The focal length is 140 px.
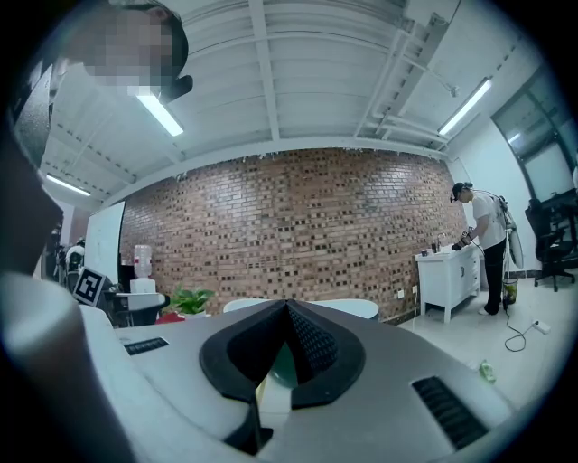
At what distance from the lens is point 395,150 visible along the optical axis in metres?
2.12

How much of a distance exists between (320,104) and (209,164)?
218.5 centimetres

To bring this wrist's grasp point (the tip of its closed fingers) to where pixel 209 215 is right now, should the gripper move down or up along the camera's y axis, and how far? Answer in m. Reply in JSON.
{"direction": "up", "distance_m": 0.254}

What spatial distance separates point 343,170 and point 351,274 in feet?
5.24

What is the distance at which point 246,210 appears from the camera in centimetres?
191.1

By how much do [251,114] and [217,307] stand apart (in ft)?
9.97

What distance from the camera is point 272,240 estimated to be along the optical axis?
1.80 metres

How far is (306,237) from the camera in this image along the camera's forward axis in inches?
70.77

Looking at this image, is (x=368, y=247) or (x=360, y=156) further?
(x=360, y=156)

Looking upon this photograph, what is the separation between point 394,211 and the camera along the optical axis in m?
1.86

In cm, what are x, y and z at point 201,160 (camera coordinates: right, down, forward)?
(-159.3, -128.4, 216.4)

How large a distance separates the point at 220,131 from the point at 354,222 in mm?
2770

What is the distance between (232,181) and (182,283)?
178.5 centimetres

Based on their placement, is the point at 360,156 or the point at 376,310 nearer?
the point at 376,310

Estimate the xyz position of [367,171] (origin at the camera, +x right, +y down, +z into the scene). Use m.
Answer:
(1.364, -0.974, 2.015)

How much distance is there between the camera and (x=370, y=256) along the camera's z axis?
5.657ft

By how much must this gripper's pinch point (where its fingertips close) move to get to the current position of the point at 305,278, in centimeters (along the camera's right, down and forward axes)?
(25.3, 59.5, 158.3)

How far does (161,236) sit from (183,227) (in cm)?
55.7

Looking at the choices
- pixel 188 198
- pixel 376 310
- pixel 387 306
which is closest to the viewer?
pixel 376 310

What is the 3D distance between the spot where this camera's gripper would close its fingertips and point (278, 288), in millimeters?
1725

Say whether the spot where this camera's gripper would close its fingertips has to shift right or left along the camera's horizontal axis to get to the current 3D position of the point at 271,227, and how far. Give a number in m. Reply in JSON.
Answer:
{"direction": "left", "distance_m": 0.201}

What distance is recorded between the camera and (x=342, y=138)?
2.16m

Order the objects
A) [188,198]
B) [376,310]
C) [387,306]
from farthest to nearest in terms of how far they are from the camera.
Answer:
[188,198] → [387,306] → [376,310]

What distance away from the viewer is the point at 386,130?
2.03m

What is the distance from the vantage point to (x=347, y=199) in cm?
190.3

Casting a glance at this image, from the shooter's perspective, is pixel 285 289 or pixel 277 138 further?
pixel 277 138

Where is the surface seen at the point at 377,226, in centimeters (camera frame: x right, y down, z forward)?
(136.0, -3.4, 180.9)
